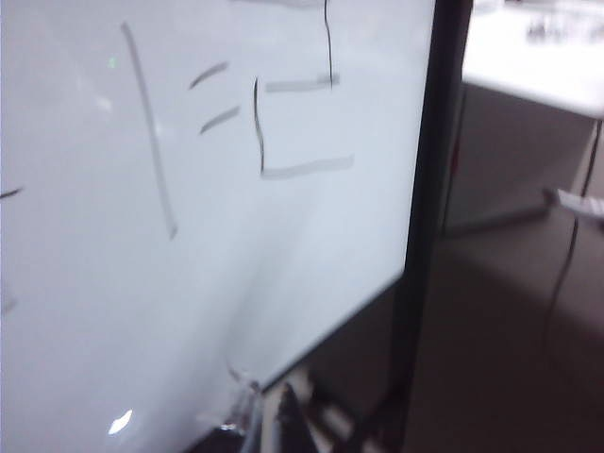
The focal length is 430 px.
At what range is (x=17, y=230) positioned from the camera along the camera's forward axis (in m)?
0.210

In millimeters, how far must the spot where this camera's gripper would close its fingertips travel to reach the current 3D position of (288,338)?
347

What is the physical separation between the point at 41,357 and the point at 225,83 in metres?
0.192

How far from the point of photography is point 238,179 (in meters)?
0.293

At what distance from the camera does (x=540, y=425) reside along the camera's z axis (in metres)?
1.039

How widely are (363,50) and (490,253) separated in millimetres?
1347

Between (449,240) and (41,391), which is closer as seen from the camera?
(41,391)

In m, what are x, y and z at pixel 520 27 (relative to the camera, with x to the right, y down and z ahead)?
(0.530, -0.504, 1.084)

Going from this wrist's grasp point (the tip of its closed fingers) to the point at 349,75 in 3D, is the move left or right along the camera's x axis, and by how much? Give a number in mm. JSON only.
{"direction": "right", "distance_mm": 39}

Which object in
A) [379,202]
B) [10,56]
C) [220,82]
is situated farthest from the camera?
[379,202]

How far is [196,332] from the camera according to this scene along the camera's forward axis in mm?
334

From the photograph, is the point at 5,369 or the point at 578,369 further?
the point at 578,369

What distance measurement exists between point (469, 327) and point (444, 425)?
0.318 meters

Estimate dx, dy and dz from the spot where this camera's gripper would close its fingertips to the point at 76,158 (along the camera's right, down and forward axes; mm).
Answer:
(-107, -73, 120)

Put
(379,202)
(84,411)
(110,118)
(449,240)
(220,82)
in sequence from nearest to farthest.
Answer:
(110,118), (220,82), (84,411), (379,202), (449,240)

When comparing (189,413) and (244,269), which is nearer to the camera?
(244,269)

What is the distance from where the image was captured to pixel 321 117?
32.4cm

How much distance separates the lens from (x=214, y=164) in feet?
0.899

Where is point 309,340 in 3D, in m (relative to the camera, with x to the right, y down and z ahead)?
(-0.001, 0.122, 0.466)

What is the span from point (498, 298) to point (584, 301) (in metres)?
0.248

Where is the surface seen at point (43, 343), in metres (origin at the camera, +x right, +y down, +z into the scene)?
(-0.153, 0.067, 0.247)

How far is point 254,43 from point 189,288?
17.0 cm

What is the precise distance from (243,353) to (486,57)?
85.4 cm

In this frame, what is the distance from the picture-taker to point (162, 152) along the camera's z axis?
0.245m

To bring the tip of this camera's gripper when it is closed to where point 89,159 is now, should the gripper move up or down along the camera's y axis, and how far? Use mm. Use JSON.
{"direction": "up", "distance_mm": 72}

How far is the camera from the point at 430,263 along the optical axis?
0.562 m

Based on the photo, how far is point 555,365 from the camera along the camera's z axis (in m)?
1.155
